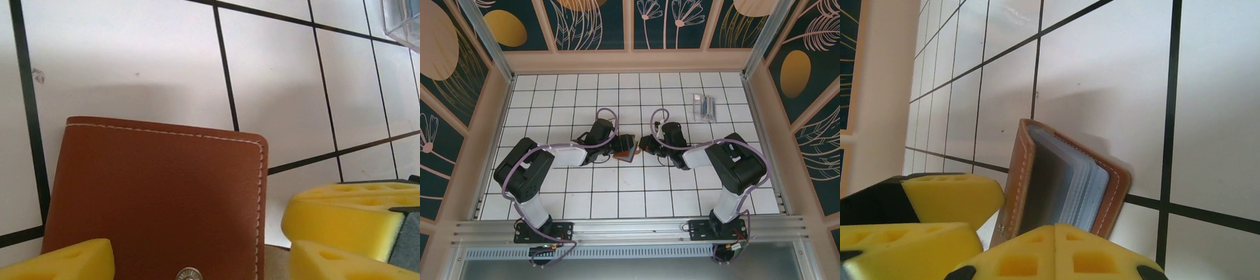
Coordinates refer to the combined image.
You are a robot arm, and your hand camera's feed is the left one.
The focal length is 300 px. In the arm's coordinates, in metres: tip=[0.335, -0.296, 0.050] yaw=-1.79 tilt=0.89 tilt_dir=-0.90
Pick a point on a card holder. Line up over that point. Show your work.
Card holder: pixel (159, 204)
Spot straight below the gripper: (195, 252)
Gap right in the picture ≈ -0.010 m
Gap up in the picture ≈ 0.015 m
Picture right, in the arm's axes = (cos(yaw), sin(yaw)) = (cos(-1.79), sin(-1.79)) = (-0.217, -0.976)
Picture up, in the arm's axes = (-sin(yaw), cos(yaw)) = (0.976, -0.217)
Move = gap right × picture right + gap up × picture up = -0.010 × (-0.217, -0.976) + 0.015 × (0.976, -0.217) = (0.017, 0.007) m
Target = tip + move = (0.335, -0.296) + (0.017, 0.007) = (0.352, -0.289) m
Distance to move = √(0.017² + 0.007²) = 0.018 m
Lined up before the move (within 0.02 m)? 0.018 < 0.02, so yes
